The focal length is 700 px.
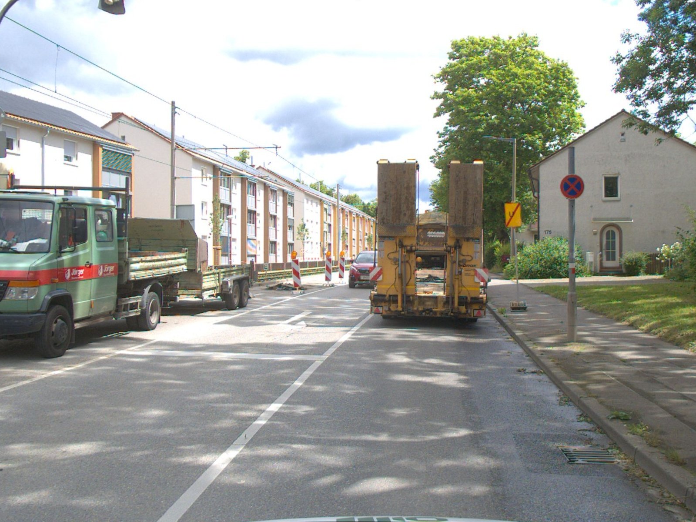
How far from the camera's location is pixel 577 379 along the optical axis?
8389 millimetres

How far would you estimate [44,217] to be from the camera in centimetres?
1255

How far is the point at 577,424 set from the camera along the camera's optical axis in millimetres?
6577

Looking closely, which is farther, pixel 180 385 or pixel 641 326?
pixel 641 326

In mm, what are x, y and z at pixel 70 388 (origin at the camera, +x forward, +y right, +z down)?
(8115, -3187, 1396)

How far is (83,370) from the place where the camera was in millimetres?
9232

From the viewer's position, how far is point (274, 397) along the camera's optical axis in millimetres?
7724

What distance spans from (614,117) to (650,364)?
3298 cm

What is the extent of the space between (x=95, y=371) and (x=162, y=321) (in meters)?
5.41

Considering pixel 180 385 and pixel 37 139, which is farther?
pixel 37 139

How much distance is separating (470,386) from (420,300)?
255 inches

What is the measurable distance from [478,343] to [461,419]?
236 inches

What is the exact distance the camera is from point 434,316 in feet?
49.3

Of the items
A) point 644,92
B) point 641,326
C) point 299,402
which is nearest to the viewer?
point 299,402

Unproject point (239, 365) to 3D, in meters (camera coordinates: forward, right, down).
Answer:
(9.95, -1.53, 1.41)

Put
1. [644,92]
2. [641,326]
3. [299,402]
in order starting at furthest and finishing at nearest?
[644,92] > [641,326] > [299,402]

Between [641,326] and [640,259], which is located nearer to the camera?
[641,326]

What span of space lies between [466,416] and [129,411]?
330 cm

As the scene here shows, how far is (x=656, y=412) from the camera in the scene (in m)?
6.56

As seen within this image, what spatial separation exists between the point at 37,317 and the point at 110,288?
7.16 feet

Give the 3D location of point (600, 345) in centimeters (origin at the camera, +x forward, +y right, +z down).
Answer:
(1131, 407, 130)

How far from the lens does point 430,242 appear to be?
1019 inches

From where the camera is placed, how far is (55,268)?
10.1 m
